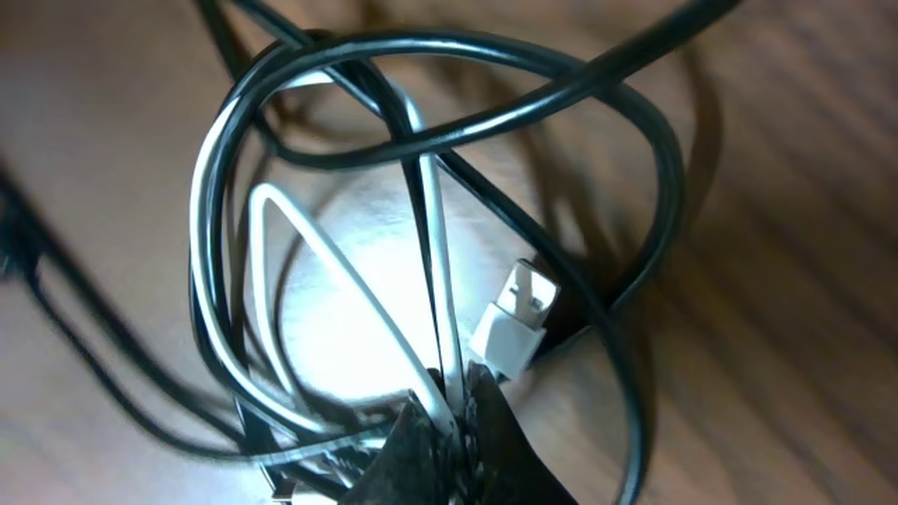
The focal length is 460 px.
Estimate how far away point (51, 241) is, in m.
0.166
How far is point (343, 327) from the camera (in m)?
0.135
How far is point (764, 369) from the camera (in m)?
0.103
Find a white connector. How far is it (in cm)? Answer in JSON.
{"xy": [510, 331], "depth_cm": 11.6}
